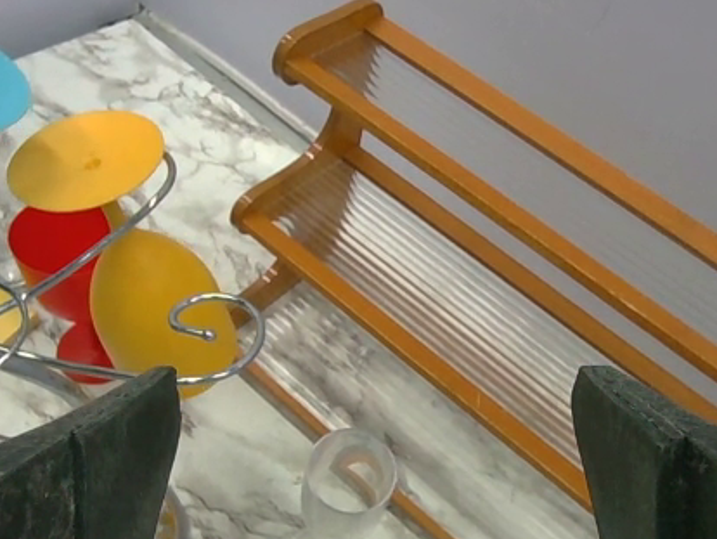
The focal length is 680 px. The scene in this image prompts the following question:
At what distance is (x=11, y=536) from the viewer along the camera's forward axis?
85 mm

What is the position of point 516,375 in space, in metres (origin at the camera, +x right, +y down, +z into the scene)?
(0.131, 0.087, 0.553)

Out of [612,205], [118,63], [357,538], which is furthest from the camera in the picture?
[118,63]

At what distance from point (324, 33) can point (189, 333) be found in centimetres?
24.1

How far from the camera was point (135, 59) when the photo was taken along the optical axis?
0.927 m

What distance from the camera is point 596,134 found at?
59.6cm

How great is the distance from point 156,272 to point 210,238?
36.8 cm

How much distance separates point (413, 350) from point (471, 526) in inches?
7.68

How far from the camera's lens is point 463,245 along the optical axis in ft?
1.936

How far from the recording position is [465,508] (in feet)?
1.980

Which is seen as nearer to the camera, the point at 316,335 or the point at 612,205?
the point at 612,205

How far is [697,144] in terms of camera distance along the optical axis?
53.2 cm

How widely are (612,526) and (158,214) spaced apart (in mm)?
709

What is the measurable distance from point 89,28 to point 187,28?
0.463 ft

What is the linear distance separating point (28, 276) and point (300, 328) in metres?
0.266

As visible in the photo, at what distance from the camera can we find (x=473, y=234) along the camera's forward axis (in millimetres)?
590

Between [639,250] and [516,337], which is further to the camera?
[516,337]

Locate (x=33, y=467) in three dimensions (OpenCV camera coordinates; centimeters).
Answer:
(-4.3, 2.6, 9.3)

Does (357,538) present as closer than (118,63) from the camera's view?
Yes

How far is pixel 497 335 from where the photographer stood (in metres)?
0.569

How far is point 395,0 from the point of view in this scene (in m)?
0.685

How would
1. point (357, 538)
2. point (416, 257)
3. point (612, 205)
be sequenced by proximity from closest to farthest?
1. point (357, 538)
2. point (612, 205)
3. point (416, 257)

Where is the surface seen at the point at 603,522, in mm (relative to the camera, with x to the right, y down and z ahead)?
(46, 48, 124)
